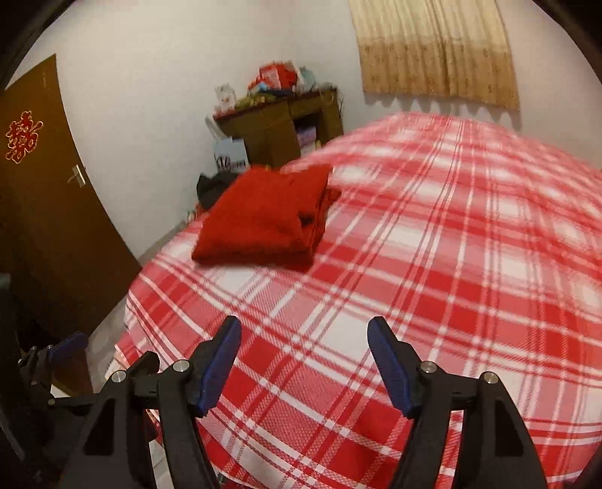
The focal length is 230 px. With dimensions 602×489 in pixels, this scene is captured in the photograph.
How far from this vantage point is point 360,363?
199 mm

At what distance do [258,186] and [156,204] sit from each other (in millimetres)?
1683

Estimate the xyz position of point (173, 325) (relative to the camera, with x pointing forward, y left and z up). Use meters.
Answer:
(0.275, 0.181, -0.097)

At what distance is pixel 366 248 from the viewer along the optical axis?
0.32 m

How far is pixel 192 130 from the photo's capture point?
1.62 meters

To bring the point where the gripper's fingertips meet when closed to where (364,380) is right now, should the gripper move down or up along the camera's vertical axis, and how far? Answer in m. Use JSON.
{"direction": "down", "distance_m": 0.079}

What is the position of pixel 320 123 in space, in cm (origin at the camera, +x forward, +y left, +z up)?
(207.5, -18.9, 138.5)

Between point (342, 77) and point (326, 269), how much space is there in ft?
8.47

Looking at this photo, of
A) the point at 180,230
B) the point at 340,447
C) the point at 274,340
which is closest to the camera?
the point at 340,447

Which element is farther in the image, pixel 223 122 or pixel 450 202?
pixel 223 122

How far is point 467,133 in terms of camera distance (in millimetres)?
687

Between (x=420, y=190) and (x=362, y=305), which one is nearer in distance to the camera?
(x=362, y=305)

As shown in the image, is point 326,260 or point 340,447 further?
point 326,260

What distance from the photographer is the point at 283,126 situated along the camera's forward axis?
1684 mm

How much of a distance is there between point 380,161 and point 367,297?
0.41 metres

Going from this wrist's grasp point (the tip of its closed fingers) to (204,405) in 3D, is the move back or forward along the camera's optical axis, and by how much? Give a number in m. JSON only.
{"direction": "back", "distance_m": 0.069}

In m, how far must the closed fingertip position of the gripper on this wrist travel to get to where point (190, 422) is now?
0.09

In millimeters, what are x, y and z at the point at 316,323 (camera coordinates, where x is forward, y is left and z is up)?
(245, -16, -73)

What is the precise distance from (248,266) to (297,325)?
132 millimetres

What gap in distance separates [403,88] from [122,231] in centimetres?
281.5

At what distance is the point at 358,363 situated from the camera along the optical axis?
0.20m

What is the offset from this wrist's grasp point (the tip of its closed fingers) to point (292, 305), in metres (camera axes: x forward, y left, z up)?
(0.141, 0.013, -0.022)

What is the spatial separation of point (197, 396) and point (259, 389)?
0.527 feet

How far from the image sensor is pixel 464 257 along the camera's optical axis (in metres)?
0.26

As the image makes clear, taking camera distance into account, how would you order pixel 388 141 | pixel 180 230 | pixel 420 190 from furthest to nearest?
pixel 180 230
pixel 388 141
pixel 420 190

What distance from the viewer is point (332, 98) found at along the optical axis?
1985 mm

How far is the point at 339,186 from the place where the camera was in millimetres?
465
